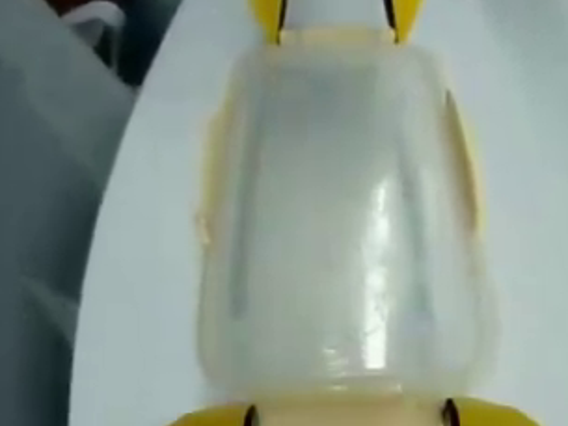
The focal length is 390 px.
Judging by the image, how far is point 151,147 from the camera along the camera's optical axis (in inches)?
10.98

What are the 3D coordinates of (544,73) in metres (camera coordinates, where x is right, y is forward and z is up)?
(0.241, 0.297, 0.136)

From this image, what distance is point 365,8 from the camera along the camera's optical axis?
1.129ft

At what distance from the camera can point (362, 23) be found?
0.33m

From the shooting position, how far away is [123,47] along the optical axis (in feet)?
2.18

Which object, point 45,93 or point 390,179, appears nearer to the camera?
point 390,179

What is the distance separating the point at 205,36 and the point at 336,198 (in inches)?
9.20

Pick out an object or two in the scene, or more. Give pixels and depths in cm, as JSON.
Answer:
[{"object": "container", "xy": [341, 224], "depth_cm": 18.9}]

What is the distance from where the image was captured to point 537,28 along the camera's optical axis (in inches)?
13.03

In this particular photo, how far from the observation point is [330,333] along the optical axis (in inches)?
6.60

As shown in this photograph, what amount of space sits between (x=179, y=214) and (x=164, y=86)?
0.407 feet

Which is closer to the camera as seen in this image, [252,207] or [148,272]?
[252,207]

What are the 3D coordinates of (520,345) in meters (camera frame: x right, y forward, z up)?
(0.138, 0.194, -0.080)

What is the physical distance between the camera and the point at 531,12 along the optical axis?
0.35m

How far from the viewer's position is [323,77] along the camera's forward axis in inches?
8.87

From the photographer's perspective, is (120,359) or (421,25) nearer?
(120,359)

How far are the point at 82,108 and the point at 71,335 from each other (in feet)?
0.54

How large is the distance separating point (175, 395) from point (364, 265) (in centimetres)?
12.8
